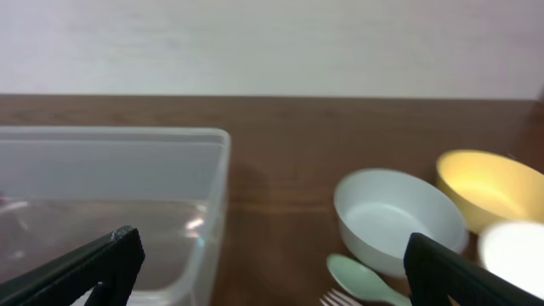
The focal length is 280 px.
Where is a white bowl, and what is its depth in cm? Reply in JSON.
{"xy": [392, 206], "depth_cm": 32.8}
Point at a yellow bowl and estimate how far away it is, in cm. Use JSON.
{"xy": [494, 187], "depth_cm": 34.5}
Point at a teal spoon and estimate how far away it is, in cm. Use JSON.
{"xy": [355, 277], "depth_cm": 25.1}
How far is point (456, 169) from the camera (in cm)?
35.2
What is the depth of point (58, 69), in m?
0.58
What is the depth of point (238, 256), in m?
0.28
